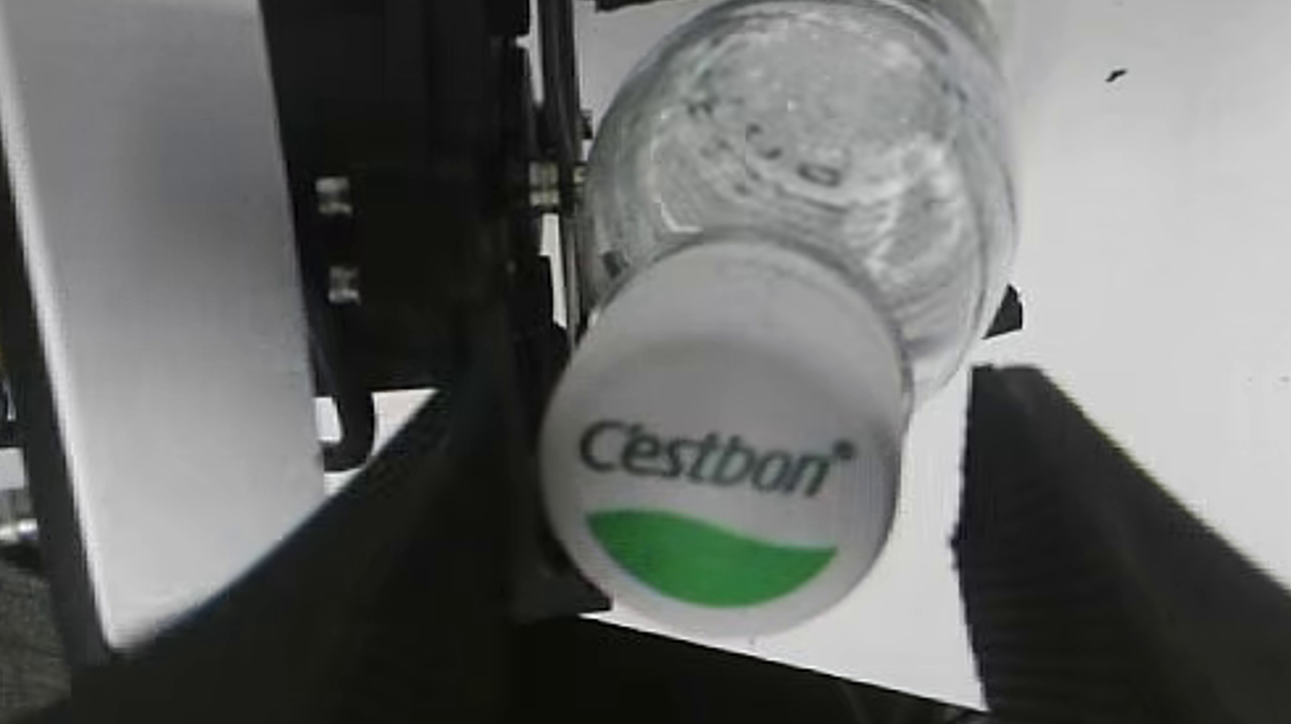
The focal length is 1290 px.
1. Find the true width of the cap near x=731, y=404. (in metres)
0.030 metres
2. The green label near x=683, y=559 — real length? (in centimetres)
1.8 centimetres
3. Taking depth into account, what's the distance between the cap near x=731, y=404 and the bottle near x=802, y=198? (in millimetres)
56 millimetres
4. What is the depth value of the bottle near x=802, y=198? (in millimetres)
161 millimetres
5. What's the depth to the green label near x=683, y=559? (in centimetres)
11.3 centimetres
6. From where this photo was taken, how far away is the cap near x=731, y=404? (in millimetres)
108 millimetres
